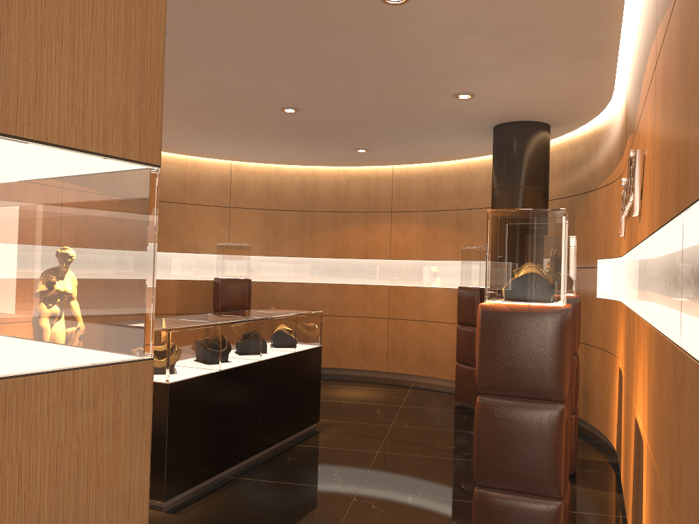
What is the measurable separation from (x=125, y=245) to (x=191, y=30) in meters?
3.51

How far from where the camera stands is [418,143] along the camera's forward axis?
7743 mm

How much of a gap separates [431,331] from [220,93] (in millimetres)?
4882

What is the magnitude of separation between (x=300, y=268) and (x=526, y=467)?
6.89 m

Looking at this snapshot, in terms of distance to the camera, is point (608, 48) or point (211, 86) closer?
point (608, 48)

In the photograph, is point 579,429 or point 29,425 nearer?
point 29,425

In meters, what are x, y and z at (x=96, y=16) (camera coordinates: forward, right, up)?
(1.14, -0.48, 0.46)

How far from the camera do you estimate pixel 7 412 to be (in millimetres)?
1013

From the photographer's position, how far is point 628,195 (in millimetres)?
3813

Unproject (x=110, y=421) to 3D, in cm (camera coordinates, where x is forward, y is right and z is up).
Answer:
(118, -47, -31)

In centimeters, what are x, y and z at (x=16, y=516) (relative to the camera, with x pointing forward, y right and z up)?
(103, -57, -43)

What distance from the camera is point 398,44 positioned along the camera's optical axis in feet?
14.4

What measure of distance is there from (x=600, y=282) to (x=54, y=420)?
6042mm

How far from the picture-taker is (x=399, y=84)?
5.34 m

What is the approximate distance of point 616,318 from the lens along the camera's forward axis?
563cm

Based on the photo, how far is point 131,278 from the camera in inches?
48.2

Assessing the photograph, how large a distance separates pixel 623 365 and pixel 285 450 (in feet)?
9.74

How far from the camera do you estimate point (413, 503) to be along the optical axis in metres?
4.34

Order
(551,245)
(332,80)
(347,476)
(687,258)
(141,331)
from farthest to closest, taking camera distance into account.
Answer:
(332,80), (347,476), (551,245), (687,258), (141,331)

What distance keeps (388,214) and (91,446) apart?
848cm

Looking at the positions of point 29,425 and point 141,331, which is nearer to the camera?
point 29,425

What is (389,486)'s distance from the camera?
15.3 feet

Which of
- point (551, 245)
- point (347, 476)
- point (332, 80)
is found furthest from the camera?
point (332, 80)
